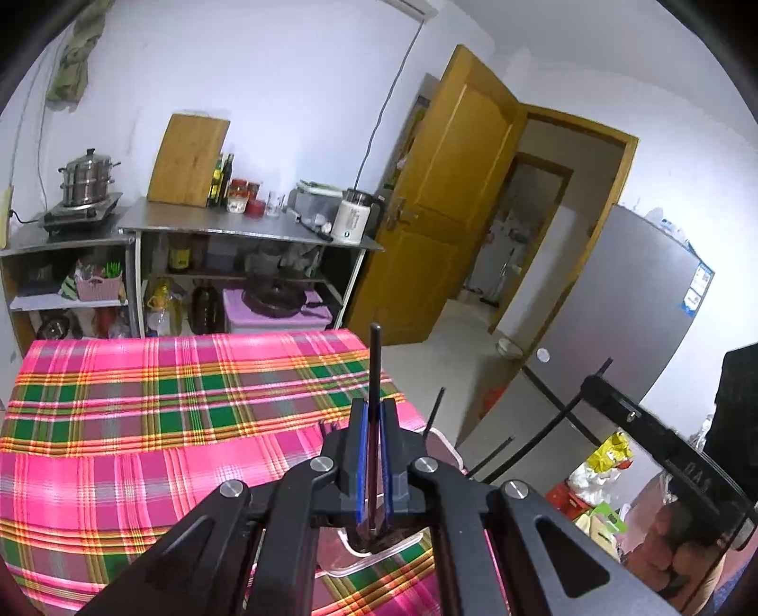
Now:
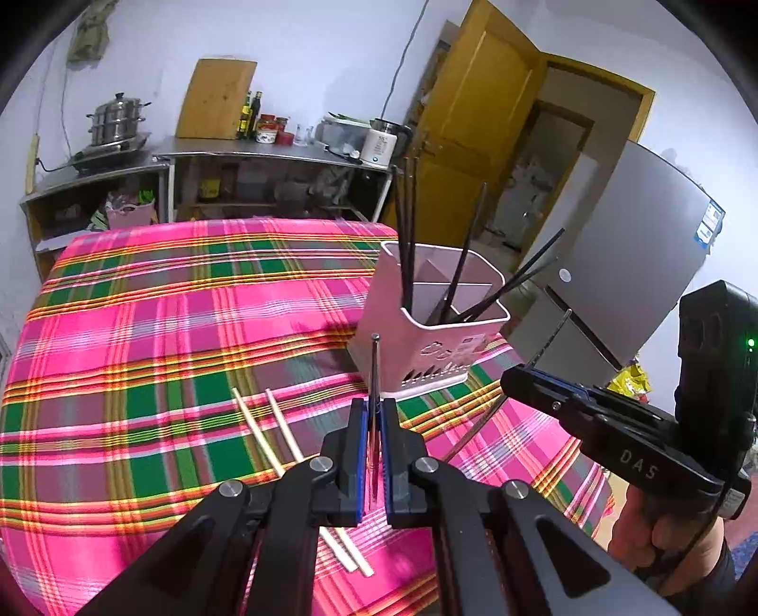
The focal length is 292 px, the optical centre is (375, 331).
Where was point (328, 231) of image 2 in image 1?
[285, 354]
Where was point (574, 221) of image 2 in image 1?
[552, 276]
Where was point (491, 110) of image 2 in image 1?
[468, 172]
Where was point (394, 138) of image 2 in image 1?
[367, 210]
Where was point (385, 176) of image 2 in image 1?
[358, 250]
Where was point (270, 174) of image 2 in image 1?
[240, 246]
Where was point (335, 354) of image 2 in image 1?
hidden
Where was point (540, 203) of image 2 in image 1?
[518, 257]
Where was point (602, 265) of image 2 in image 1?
[583, 342]
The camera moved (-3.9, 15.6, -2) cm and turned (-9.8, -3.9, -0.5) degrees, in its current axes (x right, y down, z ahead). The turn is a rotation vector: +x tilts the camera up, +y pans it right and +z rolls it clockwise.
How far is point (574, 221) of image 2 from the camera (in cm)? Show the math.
Same point in image 1: (552, 276)
Lens distortion: too large to triangulate
Estimated depth: about 222.1 cm
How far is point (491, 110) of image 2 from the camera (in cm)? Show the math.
Same point in image 1: (468, 172)
Lens distortion: too large to triangulate
Estimated depth: about 127.5 cm
